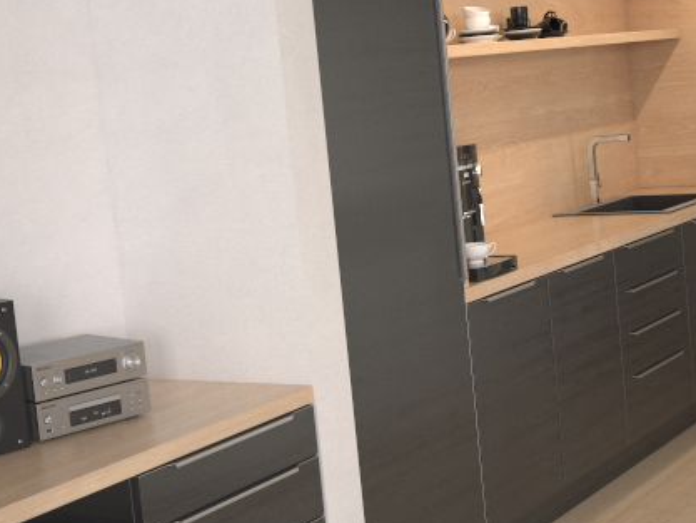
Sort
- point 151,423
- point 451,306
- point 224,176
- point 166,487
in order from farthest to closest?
point 451,306, point 224,176, point 151,423, point 166,487

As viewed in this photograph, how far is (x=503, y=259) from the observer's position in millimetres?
4498

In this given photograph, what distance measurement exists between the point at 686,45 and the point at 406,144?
2.86 metres

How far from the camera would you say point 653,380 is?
5326 mm

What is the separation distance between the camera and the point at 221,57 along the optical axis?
3.65 meters

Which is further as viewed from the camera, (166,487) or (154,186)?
(154,186)

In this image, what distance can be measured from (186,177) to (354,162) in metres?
0.43

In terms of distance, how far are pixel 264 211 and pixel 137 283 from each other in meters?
0.48

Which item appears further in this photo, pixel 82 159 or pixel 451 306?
pixel 451 306

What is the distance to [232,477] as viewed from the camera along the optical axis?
11.2 feet

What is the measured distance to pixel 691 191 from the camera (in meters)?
6.30

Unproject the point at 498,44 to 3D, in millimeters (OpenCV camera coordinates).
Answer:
(522, -755, 5098)

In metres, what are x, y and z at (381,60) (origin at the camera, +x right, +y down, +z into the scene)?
(0.09, -0.53, 3.90)

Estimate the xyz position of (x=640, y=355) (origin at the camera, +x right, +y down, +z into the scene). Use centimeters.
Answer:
(104, 33, 523)

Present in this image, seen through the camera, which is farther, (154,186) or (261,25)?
(154,186)

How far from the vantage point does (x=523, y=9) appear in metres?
5.41

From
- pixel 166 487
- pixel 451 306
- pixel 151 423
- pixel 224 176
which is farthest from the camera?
pixel 451 306

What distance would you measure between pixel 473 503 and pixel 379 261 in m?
0.84

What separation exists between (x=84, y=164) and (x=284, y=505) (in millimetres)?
1024

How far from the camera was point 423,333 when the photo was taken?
4.06 metres

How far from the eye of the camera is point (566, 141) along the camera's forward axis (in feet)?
19.9

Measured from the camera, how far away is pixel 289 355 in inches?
145

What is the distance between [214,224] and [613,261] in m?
1.82
